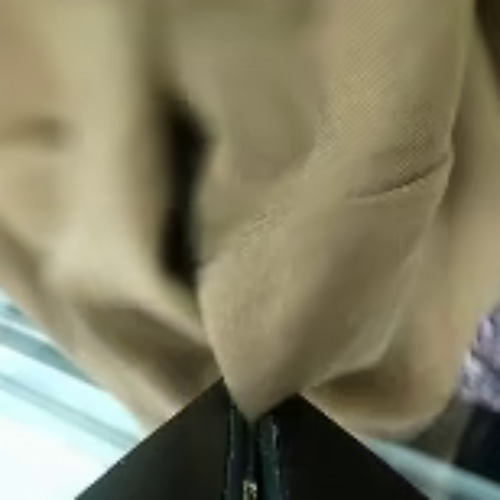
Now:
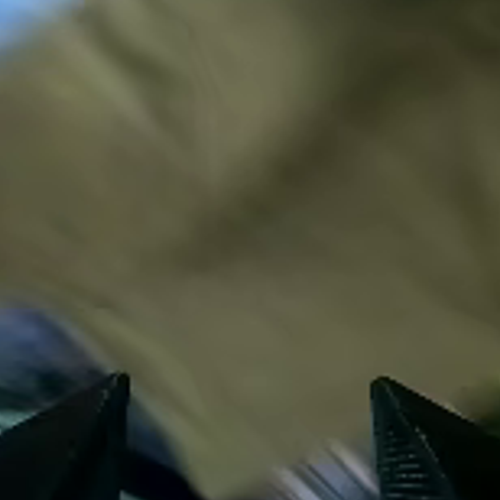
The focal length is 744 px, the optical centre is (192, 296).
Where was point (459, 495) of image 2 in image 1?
on the gripper
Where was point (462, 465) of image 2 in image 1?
on the gripper
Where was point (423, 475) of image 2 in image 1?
on the gripper
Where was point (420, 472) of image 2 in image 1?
on the gripper
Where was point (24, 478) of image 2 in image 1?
on the gripper
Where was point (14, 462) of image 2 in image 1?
on the gripper
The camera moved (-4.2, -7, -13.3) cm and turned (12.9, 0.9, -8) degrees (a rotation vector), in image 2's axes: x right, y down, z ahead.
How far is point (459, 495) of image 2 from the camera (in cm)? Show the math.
In image 1: it moves with the camera, so can't triangulate
Estimated depth ≈ 13.3 cm
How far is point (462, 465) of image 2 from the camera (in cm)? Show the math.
In image 1: it moves with the camera, so can't triangulate
Estimated depth ≈ 13.3 cm
